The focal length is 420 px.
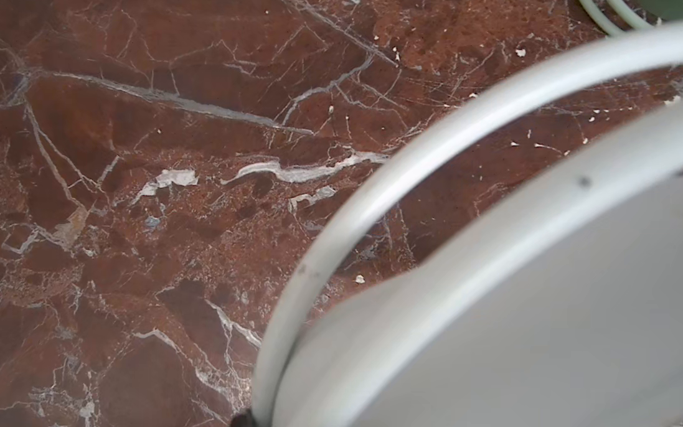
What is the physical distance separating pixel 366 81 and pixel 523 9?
119mm

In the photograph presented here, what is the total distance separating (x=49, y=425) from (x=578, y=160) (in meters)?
0.39

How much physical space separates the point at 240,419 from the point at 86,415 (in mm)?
301

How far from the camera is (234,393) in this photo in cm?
31.3

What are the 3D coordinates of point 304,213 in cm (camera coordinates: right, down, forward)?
(-3.0, 0.0, 31.4)

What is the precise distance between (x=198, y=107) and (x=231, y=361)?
0.600 feet

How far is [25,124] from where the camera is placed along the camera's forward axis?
29.4cm

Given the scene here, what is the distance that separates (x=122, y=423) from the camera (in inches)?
12.05

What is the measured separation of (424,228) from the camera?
32.1 cm

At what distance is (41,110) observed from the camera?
29.5 centimetres

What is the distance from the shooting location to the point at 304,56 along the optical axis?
31.1cm

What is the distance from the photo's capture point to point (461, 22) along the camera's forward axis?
0.32 meters

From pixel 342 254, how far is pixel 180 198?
26.1 centimetres

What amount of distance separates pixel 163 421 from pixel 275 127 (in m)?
0.23

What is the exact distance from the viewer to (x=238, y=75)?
30.7 centimetres

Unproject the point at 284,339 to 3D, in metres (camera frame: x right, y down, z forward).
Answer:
(-0.011, 0.022, 0.079)

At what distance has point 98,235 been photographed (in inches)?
11.85

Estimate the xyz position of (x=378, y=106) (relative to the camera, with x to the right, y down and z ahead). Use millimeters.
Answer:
(25, -74, 316)
